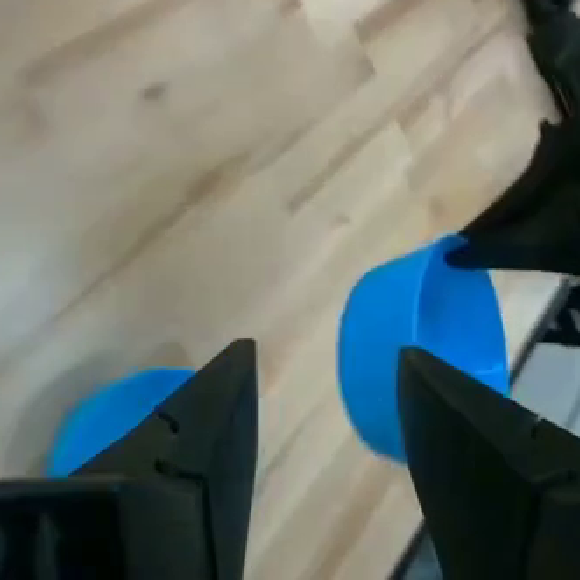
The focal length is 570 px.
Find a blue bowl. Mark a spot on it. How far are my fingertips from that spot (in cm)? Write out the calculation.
Where the fingertips would meet: pixel (336, 368), depth ≈ 11.0 cm
Blue bowl: pixel (116, 407), depth ≈ 33.9 cm
Ahead = object depth - fingertip depth = 33.9 - 11.0 = 22.9 cm
Right of the fingertips ≈ -11.0 cm
Down from the fingertips ≈ 6.4 cm
Straight-line distance = √(ahead² + right² + down²) = √(22.9² + (-11.0)² + 6.4²) = 26.2 cm
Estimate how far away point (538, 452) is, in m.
0.065
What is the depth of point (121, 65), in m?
0.379
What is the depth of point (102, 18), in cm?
37.1
